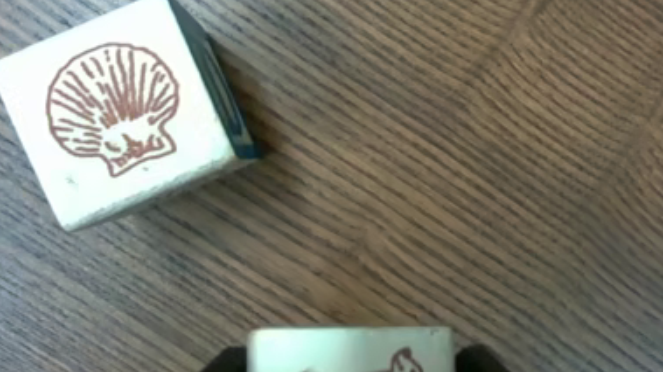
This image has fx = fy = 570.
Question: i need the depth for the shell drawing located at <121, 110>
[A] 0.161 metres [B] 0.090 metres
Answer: [B]

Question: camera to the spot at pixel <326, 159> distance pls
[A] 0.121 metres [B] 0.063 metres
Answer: [A]

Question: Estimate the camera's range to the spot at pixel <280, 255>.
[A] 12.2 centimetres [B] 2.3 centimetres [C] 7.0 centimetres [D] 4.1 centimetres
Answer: [A]

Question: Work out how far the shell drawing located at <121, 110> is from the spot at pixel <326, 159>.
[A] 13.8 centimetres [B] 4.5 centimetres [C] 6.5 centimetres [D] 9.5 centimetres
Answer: [B]

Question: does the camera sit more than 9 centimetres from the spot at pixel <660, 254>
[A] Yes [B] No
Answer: [A]

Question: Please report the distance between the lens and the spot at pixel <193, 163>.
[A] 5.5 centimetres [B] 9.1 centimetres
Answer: [B]

